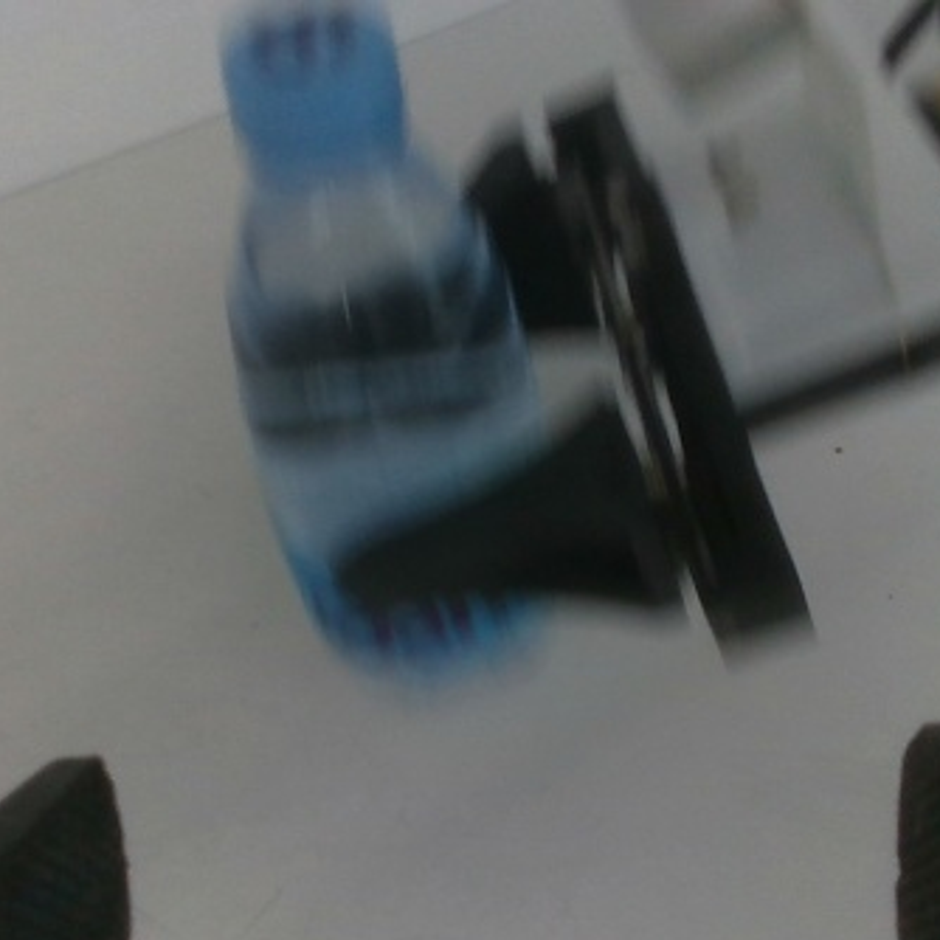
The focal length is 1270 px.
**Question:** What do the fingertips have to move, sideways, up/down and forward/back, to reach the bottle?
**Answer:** left: 1 in, then up: 0 in, then forward: 6 in

